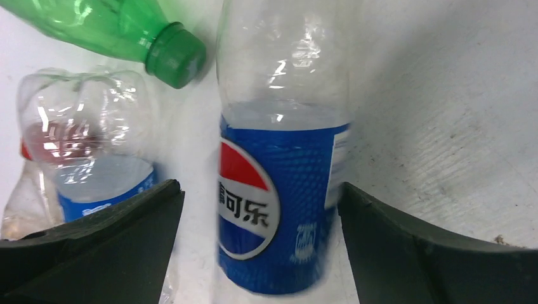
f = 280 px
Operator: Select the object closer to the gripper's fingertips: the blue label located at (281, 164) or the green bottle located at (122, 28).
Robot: the blue label
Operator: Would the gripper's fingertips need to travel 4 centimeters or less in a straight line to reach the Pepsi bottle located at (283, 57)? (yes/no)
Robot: no
